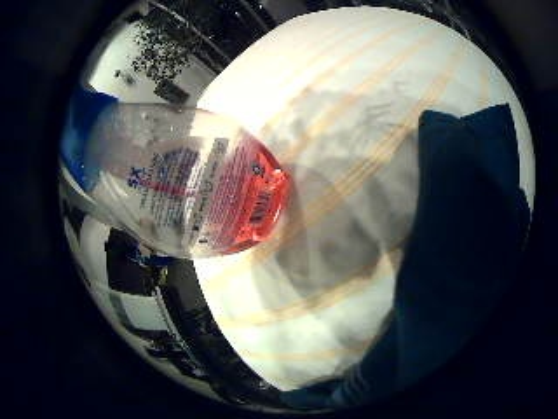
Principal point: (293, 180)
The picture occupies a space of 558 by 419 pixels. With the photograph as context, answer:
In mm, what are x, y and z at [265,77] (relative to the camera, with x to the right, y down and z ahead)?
(-69, -204, 237)

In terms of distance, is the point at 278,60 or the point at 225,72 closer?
the point at 278,60

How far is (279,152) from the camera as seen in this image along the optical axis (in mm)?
142

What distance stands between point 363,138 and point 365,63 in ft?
0.415

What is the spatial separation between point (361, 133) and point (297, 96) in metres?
0.106

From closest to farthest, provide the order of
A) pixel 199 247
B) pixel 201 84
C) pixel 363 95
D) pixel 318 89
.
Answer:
pixel 199 247 < pixel 363 95 < pixel 318 89 < pixel 201 84

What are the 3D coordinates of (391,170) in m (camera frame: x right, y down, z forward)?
(0.070, -0.002, 0.086)

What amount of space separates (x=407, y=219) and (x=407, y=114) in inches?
3.56

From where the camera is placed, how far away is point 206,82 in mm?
1808

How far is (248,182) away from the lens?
0.081 meters

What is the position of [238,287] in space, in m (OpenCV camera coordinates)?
(-0.069, 0.130, 0.109)

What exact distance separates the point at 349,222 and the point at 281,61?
1.093 ft

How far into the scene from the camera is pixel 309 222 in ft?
0.334

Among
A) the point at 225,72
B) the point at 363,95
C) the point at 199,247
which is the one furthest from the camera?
the point at 225,72

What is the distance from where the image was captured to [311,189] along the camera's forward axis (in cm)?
11.1

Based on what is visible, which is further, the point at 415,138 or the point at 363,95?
the point at 363,95

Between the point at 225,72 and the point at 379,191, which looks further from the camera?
the point at 225,72

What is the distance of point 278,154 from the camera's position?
14.2 cm

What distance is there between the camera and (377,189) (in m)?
0.087

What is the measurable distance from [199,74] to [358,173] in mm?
2985

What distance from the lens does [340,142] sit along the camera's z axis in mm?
112

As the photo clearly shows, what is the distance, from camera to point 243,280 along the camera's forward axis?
0.110 meters

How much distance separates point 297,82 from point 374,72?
0.364 feet
